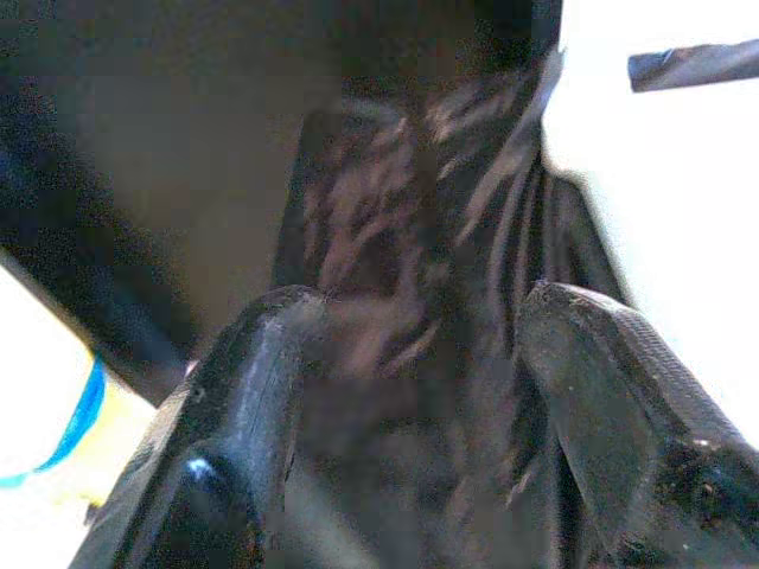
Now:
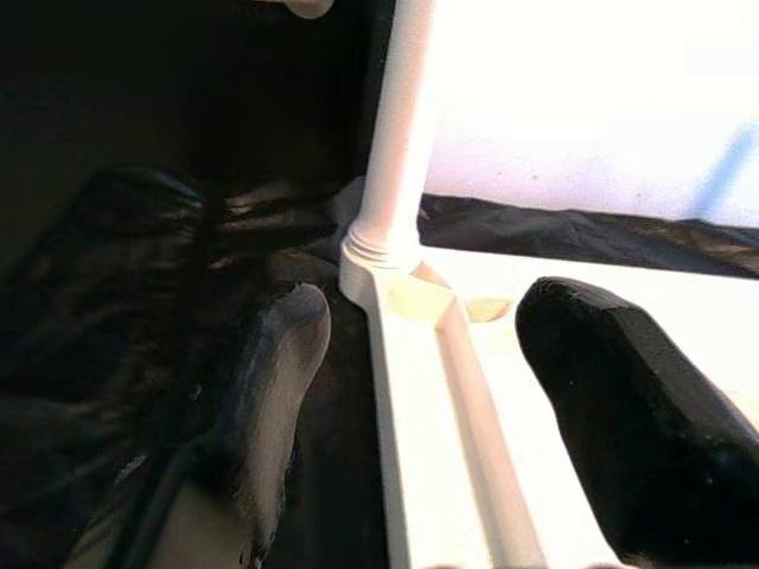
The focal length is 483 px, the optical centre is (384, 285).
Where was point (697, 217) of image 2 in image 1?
out of view
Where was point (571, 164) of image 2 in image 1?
out of view
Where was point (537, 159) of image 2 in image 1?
out of view
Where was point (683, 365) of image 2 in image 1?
on the gripper
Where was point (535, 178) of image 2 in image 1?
out of view
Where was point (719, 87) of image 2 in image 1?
out of view
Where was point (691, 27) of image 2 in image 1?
out of view
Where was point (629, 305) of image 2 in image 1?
on the gripper
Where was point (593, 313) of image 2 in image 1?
on the gripper
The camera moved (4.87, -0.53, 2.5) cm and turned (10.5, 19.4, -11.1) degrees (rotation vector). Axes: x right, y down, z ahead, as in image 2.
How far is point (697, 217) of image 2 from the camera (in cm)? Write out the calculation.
Match in image 1: out of view, so can't triangulate
Depth by eye ≈ 53.1 cm
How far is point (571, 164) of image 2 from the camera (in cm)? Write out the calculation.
Match in image 1: out of view, so can't triangulate
Depth by eye ≈ 48.9 cm
